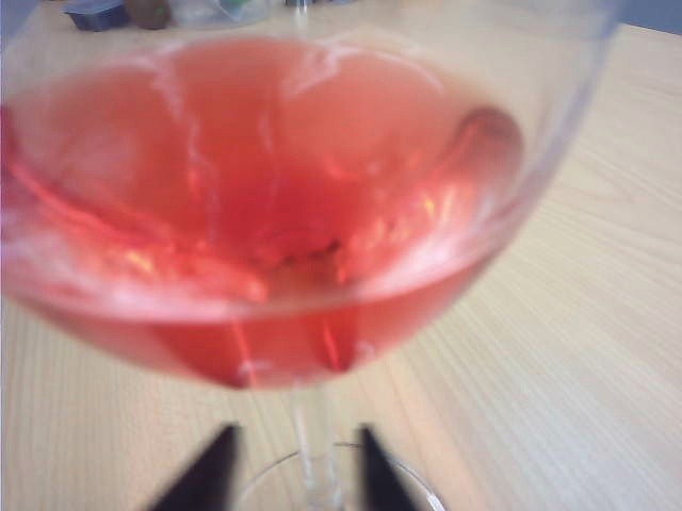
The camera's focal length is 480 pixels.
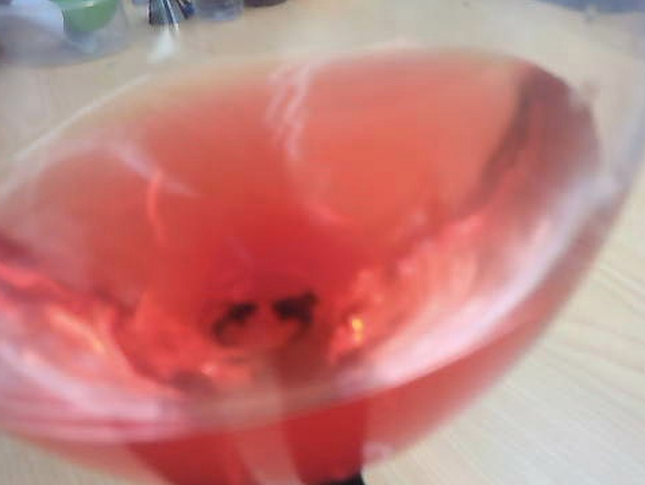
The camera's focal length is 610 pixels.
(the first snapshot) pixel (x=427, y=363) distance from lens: 20.1 cm
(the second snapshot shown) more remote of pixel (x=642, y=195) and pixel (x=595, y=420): pixel (x=642, y=195)
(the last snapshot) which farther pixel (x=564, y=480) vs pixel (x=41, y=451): pixel (x=41, y=451)
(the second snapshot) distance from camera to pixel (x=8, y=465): 28.3 cm
